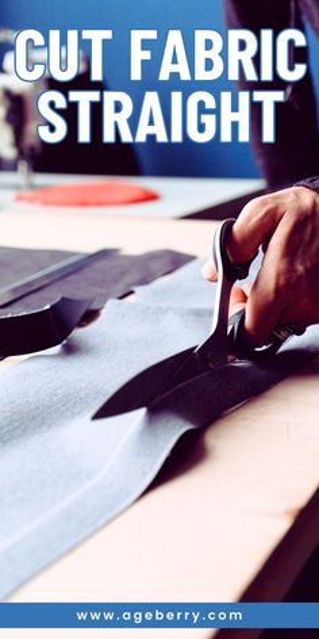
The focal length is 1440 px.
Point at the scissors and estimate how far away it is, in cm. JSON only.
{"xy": [207, 349], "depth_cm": 132.4}
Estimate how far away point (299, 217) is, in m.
1.471
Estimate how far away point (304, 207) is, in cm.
148.2
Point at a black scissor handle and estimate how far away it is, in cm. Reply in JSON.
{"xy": [248, 348], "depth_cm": 138.5}
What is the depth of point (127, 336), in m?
1.475
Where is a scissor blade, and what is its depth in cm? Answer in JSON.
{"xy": [143, 386], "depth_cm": 122.9}
